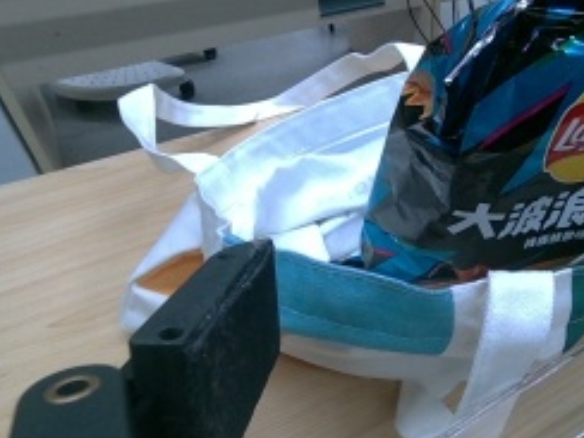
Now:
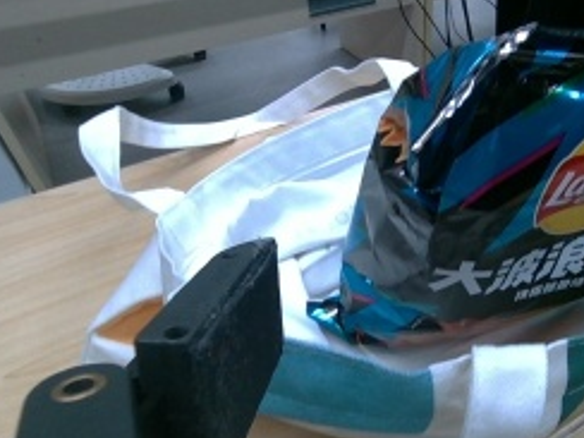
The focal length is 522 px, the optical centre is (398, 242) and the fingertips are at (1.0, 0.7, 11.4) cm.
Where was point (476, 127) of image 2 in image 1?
[495, 76]
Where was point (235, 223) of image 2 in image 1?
[264, 187]
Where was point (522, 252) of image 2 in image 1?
[532, 198]
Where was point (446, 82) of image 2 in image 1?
[470, 34]
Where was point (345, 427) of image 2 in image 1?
[374, 347]
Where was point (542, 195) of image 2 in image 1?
[550, 139]
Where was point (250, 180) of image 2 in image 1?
[276, 151]
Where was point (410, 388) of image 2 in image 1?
[433, 306]
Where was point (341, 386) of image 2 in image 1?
[371, 305]
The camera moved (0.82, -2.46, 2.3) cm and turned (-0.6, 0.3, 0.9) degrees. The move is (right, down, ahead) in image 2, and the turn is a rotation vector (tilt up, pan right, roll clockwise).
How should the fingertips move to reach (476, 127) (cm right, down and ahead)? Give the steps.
In image 1: (495, 76)
Lens distortion: small
Without the rotation = (495, 76) rotated by (0.6, -0.3, -0.9) degrees = (490, 69)
Disparity in y = 69 - 127 = -58 px
Pixels from centre = 69 - 242 = -173 px
Depth = (focal length × move down - pixels from centre × move ahead) / disparity = (522 × (-2.46) - (-173) × 2.3) / (-58) = (-1284.12 - (-397.9)) / (-58) = -886.22 / (-58) = 15.3 cm
Right of the camera = (x - centre x) × depth / focal length = (476 - 398) × 15.3 / 522 = 2.3 cm
Down from the camera = (y - centre y) × depth / focal length = (127 - 242) × 15.3 / 522 = -3.4 cm
Offset = (right, down, depth) - fingertips = (2.3, -3.4, 15.3) - (1.0, 0.7, 11.4) = (1.3, -4.1, 3.9) cm
Between the fingers? no
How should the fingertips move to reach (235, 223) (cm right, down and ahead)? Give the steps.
In image 1: (264, 187)
Lens distortion: small
Without the rotation = (264, 187) rotated by (0.6, -0.3, -0.9) degrees = (260, 184)
Disparity in y = 184 - 223 = -39 px
Pixels from centre = 184 - 242 = -58 px
Depth = (focal length × move down - pixels from centre × move ahead) / disparity = (522 × (-2.46) - (-58) × 2.3) / (-39) = (-1284.12 - (-133.4)) / (-39) = -1150.72 / (-39) = 29.5 cm
Right of the camera = (x - centre x) × depth / focal length = (235 - 398) × 29.5 / 522 = -9.2 cm
Down from the camera = (y - centre y) × depth / focal length = (223 - 242) × 29.5 / 522 = -1.1 cm
Offset = (right, down, depth) - fingertips = (-9.2, -1.1, 29.5) - (1.0, 0.7, 11.4) = (-10.2, -1.8, 18.1) cm
Between the fingers? no
